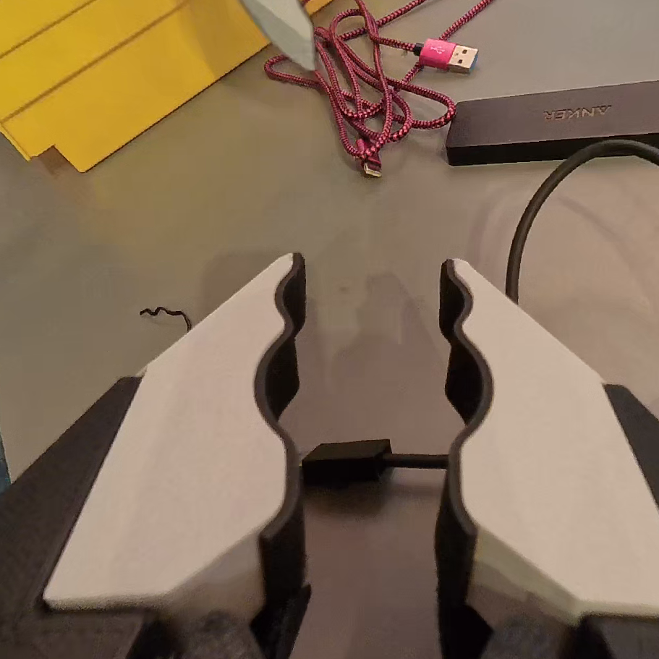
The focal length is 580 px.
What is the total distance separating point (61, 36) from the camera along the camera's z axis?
317mm

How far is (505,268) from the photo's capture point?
0.214 m

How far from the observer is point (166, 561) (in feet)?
0.223

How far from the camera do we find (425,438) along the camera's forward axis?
0.185m

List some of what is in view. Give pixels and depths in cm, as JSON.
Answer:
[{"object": "yellow plastic bin", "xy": [96, 46], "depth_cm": 32.9}]

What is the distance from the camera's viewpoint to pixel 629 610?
2.38 inches

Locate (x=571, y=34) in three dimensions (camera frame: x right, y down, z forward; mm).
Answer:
(125, -151, 287)

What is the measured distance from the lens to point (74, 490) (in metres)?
0.077

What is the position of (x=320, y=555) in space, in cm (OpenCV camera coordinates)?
(-0.1, 6.7, 17.5)

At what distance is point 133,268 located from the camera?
295 millimetres

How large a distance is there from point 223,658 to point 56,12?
0.343 m

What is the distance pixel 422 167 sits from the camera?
265 millimetres
